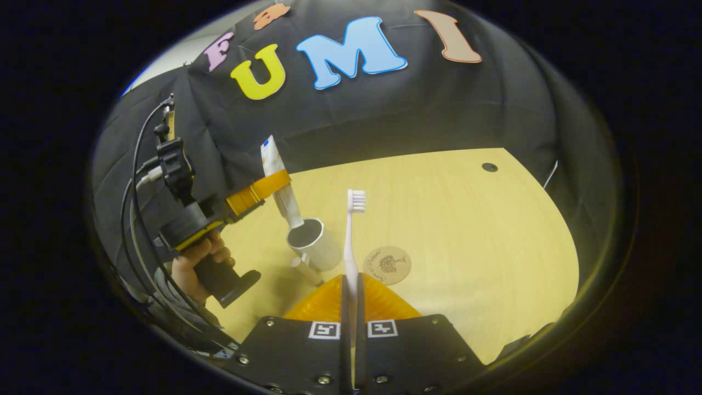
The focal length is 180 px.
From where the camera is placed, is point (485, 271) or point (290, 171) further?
point (290, 171)

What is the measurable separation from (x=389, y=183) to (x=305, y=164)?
1.448 ft

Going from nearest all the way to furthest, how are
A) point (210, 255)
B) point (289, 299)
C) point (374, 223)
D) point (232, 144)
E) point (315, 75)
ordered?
1. point (210, 255)
2. point (289, 299)
3. point (374, 223)
4. point (315, 75)
5. point (232, 144)

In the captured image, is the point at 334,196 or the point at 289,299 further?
the point at 334,196

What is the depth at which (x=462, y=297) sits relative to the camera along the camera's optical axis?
211 millimetres

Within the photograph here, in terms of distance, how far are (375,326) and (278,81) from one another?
84.0 centimetres

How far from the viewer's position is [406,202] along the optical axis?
0.442 metres

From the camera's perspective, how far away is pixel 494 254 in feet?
0.806

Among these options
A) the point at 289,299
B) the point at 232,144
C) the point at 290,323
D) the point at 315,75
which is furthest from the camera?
the point at 232,144

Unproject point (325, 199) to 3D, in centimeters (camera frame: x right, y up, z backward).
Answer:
(-8.2, 1.1, -55.6)

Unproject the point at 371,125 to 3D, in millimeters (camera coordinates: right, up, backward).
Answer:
(73, 312, -577)

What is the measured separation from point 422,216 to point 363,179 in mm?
266

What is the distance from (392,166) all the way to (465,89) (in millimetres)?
421

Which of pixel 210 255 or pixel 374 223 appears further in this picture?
pixel 374 223

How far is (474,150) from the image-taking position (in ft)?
1.749

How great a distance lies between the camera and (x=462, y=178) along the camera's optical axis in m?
0.446

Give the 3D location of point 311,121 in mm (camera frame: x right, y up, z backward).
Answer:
(-161, 368, -627)

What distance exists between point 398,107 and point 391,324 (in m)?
0.619

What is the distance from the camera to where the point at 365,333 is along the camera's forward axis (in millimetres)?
65

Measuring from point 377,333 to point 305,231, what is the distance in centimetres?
30.8

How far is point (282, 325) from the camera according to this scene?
0.207 ft

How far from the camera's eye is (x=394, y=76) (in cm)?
40.9

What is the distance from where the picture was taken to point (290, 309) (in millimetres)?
277
